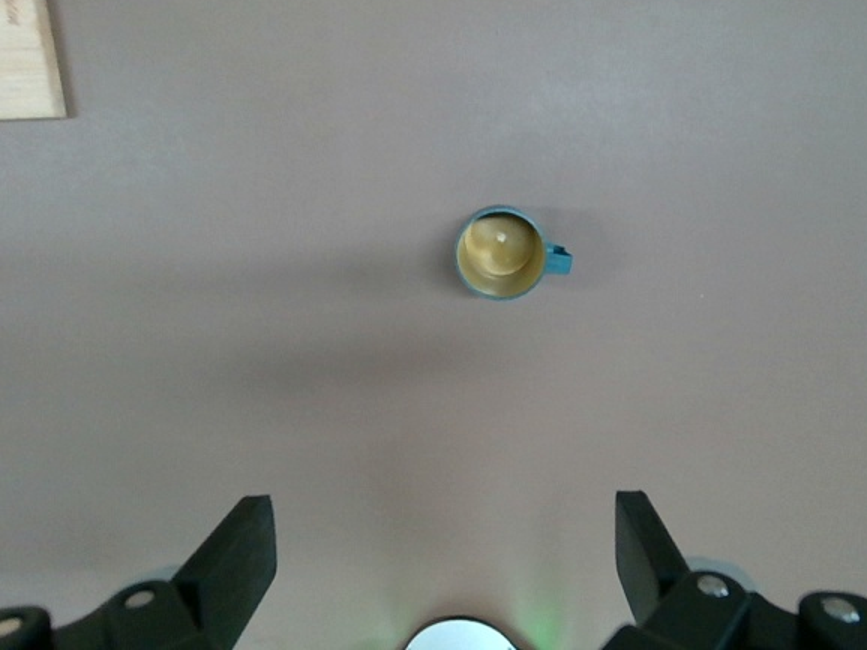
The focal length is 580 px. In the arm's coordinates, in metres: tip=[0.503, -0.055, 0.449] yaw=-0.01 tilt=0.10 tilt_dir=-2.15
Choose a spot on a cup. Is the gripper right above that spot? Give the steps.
Cup: pixel (504, 255)
Spot straight below the gripper: (492, 263)
Error right in the image ≈ 0.012 m
Error up in the image ≈ 0.008 m
Image right, in the arm's axes = (cos(yaw), sin(yaw)) = (cos(-0.01), sin(-0.01)) = (1.000, -0.010)
Image up, in the arm's axes = (-sin(yaw), cos(yaw)) = (0.010, 1.000)
Move = error right × image right + error up × image up = 0.012 × (1.000, -0.010) + 0.008 × (0.010, 1.000) = (0.012, 0.008) m
Goal = tip + move = (0.503, -0.055) + (0.012, 0.008) = (0.515, -0.047) m
Distance to move = √(0.012² + 0.008²) = 0.014 m
Lined up (within 0.02 m)? 0.014 < 0.02, so yes
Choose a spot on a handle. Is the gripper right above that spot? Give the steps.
Handle: pixel (558, 258)
Spot straight below the gripper: (492, 263)
Error right in the image ≈ 0.067 m
Error up in the image ≈ 0.007 m
Image right, in the arm's axes = (cos(yaw), sin(yaw)) = (cos(-0.01), sin(-0.01)) = (1.000, -0.010)
Image up, in the arm's axes = (-sin(yaw), cos(yaw)) = (0.010, 1.000)
Move = error right × image right + error up × image up = 0.067 × (1.000, -0.010) + 0.007 × (0.010, 1.000) = (0.067, 0.006) m
Goal = tip + move = (0.503, -0.055) + (0.067, 0.006) = (0.570, -0.049) m
Distance to move = √(0.067² + 0.006²) = 0.067 m
Lined up (within 0.02 m)? 0.067 ≥ 0.02, so no
